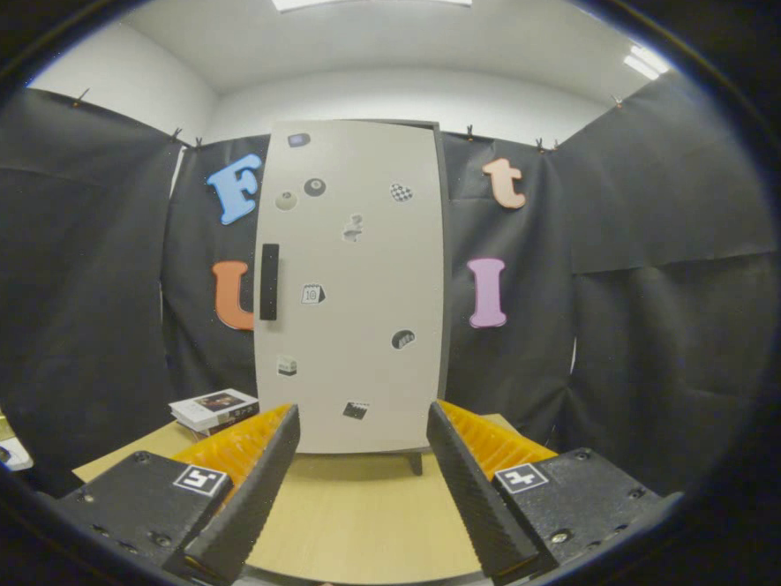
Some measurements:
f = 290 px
(1) I need the width of the shoe cabinet at 351,291. In mm, please. Don't use digits.
Solution: three hundred forty millimetres
(2) Looking at this photo, what's the depth of the dark vertical handle at 268,281? In mm, please. Don't use digits.
Solution: four hundred eighty-six millimetres
(3) Quick one: depth of the shoe cabinet at 351,291? In mm, please. Don't use digits.
Solution: five hundred two millimetres
(4) Tell me the distance between the shoe cabinet at 351,291 and the dark vertical handle at 268,281. In mm, please. Don't use digits.
Solution: one hundred forty-six millimetres
